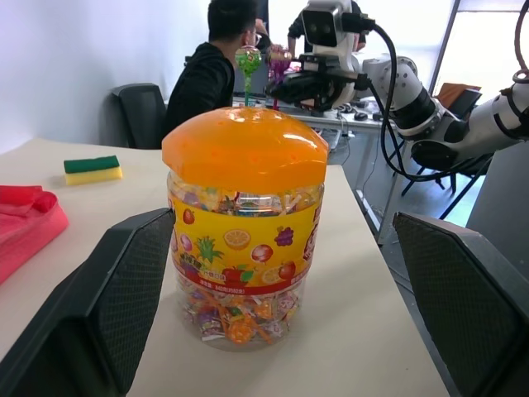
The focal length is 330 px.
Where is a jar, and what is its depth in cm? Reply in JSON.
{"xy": [245, 249], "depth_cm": 25.0}
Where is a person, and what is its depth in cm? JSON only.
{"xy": [206, 74], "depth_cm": 106.6}
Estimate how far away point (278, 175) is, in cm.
22.3
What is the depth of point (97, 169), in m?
0.62
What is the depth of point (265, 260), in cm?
25.5
